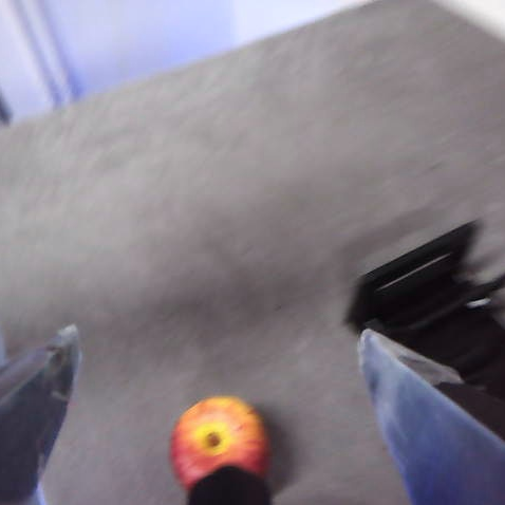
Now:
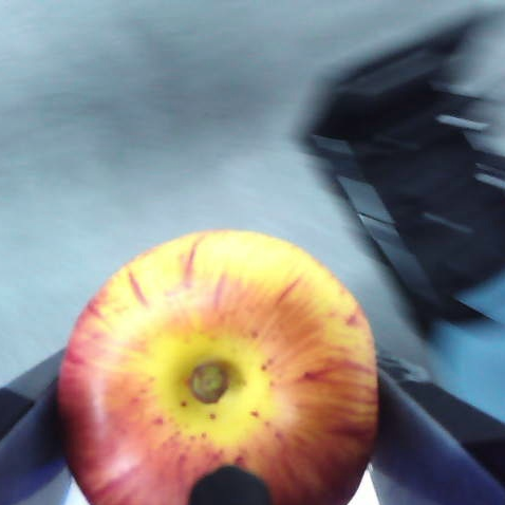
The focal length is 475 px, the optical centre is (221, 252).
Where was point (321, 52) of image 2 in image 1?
[362, 256]
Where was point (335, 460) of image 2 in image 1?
moved
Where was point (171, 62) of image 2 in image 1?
[247, 272]
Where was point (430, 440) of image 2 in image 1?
on the gripper
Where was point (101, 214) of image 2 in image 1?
[197, 391]
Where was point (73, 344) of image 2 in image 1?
moved
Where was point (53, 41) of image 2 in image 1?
[163, 263]
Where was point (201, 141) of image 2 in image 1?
[273, 329]
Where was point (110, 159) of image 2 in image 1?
[203, 346]
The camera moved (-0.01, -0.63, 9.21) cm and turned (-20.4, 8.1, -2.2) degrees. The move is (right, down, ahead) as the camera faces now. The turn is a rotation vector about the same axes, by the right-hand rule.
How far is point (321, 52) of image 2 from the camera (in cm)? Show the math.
Match in image 1: (362, 256)
Lens distortion: small
Without the rotation = (362, 256) rotated by (20.4, -8.1, 2.2) degrees = (300, 87)
Parallax in y = 87 − 52 = 35 px
Pixels from centre = 87 − 252 = -165 px
Depth = (focal length × move down − pixels from centre × move ahead) ÷ parallax = (475 × (-0.63) − (-165) × 9.21) ÷ 35 = (-299.25 − (-1519.65)) ÷ 35 = 1220.4 ÷ 35 = 34.9 cm
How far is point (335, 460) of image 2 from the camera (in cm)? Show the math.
Match in image 1: it moved, so can't triangulate
Estimated depth ≈ 8.7 cm
